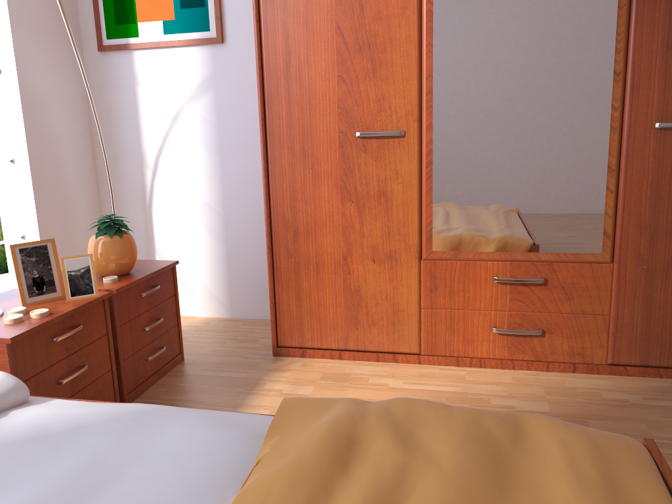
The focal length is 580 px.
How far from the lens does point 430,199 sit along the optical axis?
217 centimetres

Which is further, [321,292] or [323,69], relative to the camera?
[321,292]

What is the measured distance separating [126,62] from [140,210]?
0.72 meters

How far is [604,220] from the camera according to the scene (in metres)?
2.05

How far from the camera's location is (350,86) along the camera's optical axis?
2149mm

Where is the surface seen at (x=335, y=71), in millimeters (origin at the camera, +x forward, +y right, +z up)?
(2149, -1, 665)

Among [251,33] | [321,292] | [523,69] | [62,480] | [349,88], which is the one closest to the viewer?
[62,480]

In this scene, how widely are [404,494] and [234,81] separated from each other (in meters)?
2.21

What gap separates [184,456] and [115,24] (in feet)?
7.66

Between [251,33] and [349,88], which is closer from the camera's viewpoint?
[349,88]

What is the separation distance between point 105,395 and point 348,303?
0.95 m

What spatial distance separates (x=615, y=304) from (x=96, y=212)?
7.97ft

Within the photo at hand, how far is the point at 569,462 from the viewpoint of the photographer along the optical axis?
1028 millimetres

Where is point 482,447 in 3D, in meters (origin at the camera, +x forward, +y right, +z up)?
(1.07, 0.27, -0.36)

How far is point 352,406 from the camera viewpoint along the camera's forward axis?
1.24 metres

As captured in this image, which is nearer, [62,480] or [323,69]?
[62,480]

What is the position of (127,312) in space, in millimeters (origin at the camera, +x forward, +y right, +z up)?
(2033, -728, -210)

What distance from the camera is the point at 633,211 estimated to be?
2025 millimetres

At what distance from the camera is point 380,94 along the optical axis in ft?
6.99

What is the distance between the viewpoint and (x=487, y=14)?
1992 mm

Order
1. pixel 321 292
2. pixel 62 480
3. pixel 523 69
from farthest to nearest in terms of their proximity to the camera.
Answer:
pixel 321 292, pixel 523 69, pixel 62 480

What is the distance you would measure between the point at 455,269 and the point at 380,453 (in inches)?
49.0

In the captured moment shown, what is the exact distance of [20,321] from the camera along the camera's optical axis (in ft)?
5.32
